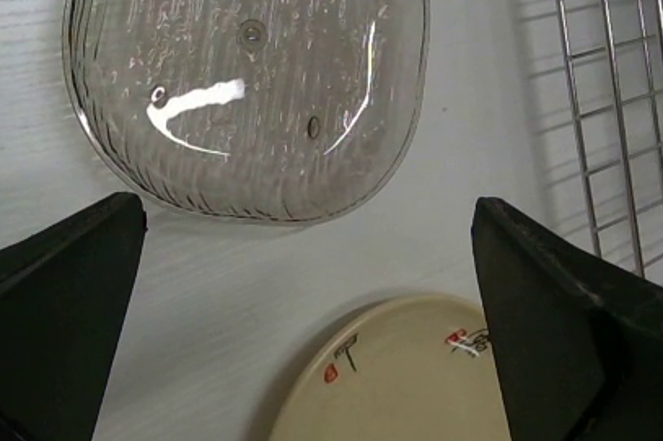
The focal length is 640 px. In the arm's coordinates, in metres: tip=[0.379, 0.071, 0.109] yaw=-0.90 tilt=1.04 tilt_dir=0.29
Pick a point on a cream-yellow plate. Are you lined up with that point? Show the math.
Cream-yellow plate: at (391, 433)
Where the gripper would land, going straight down: (177, 195)
Offset right in the image: about 0.101 m
Offset up in the image: about -0.109 m
Image right, in the arm's axes = (cos(yaw), sin(yaw)) = (cos(-0.90), sin(-0.90)) = (0.622, -0.783)
Image up, in the arm's axes = (-sin(yaw), cos(yaw)) = (0.783, 0.622)
Move = offset right * image right + offset up * image up = 0.101 * (0.622, -0.783) + (-0.109) * (0.783, 0.622) = (-0.023, -0.147) m
Target = tip + move = (0.379, 0.071) + (-0.023, -0.147) = (0.356, -0.076) m
Length of the move = sqrt((-0.023)^2 + (-0.147)^2) = 0.149 m
Lined up (within 0.02 m)? 0.149 >= 0.02, so no
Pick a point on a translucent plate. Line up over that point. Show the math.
Translucent plate: at (246, 18)
Where the gripper would land, going straight down: (177, 195)
Offset right in the image: about 0.030 m
Offset up in the image: about 0.068 m
Image right, in the arm's axes = (cos(yaw), sin(yaw)) = (cos(-0.90), sin(-0.90)) = (0.622, -0.783)
Image up, in the arm's axes = (-sin(yaw), cos(yaw)) = (0.783, 0.622)
Move = offset right * image right + offset up * image up = 0.030 * (0.622, -0.783) + 0.068 * (0.783, 0.622) = (0.072, 0.019) m
Target = tip + move = (0.379, 0.071) + (0.072, 0.019) = (0.451, 0.090) m
Length of the move = sqrt(0.072^2 + 0.019^2) = 0.074 m
Lined up already (within 0.02 m)? 0.074 >= 0.02, so no
